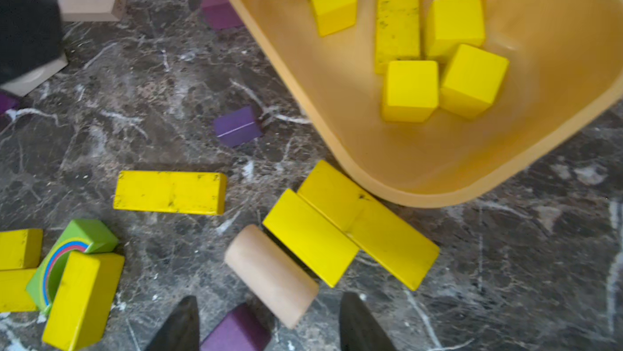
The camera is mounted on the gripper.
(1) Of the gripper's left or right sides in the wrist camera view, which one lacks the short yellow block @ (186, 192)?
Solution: Right
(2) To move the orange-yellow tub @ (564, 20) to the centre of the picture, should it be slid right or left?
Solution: Left
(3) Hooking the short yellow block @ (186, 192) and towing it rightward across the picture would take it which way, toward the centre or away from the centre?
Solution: Toward the centre
